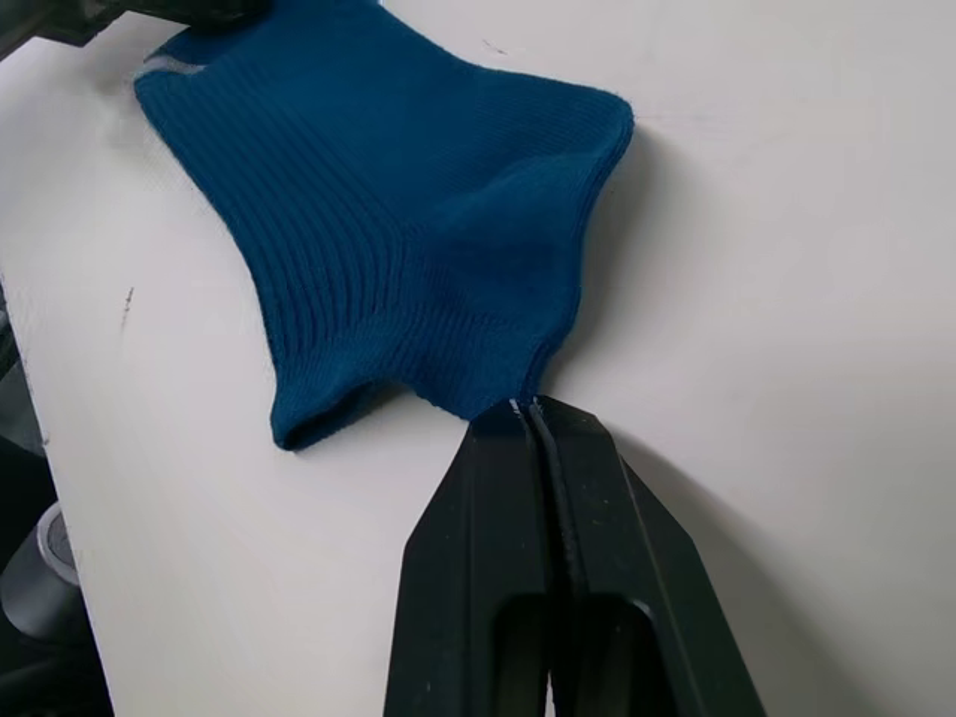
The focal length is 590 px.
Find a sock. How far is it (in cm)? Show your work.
Pixel: (404, 190)
Opposite edges: (242, 253), (633, 123)
Apparent span = sqrt((633 - 242)^2 + (253 - 123)^2) = 412 px
True span: about 9.3 cm
Distance = focal length * true span / apparent span = 590 * 9.3 / 412 = 13.3 cm
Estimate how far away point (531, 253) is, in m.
0.108
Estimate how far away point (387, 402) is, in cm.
11.0
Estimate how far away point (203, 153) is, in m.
0.169
